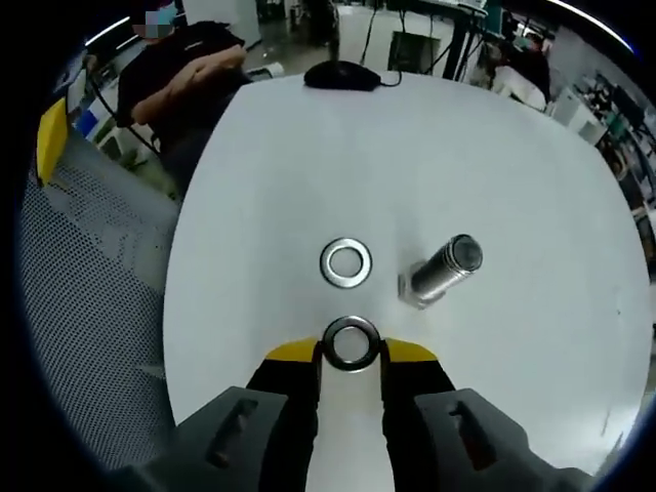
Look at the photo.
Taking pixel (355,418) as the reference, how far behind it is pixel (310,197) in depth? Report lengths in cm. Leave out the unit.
6.7

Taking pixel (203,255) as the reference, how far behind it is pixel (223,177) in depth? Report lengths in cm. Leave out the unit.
3.4

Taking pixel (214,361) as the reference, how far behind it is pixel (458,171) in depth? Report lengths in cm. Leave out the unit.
6.6

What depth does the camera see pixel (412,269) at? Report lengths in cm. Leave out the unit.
14.7

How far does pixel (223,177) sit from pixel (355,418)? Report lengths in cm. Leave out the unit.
24.1

